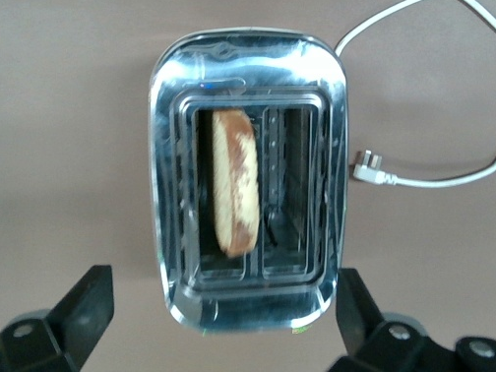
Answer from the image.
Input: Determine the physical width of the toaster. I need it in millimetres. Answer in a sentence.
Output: I'd estimate 154 millimetres.
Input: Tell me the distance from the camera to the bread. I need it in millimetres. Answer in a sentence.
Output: It's 250 millimetres away.
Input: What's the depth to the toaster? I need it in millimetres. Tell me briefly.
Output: Somewhere near 284 millimetres.
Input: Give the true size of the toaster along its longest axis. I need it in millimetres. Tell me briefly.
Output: 248 millimetres.
